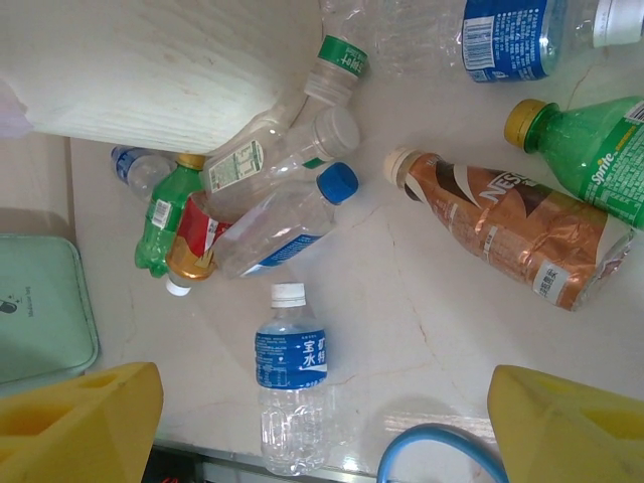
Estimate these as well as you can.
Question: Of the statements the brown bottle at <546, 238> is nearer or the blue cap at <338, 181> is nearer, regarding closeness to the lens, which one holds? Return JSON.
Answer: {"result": "the brown bottle is nearer"}

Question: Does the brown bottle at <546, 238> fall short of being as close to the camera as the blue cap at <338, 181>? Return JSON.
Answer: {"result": "no"}

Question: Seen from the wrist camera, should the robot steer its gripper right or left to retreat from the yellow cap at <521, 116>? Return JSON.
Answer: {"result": "left"}

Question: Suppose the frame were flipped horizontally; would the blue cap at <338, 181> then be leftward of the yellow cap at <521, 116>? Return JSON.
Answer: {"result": "no"}

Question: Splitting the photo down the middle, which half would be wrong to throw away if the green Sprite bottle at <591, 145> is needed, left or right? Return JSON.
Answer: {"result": "right"}

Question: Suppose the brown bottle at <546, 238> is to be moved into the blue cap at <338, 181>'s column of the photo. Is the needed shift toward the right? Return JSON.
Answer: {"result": "no"}

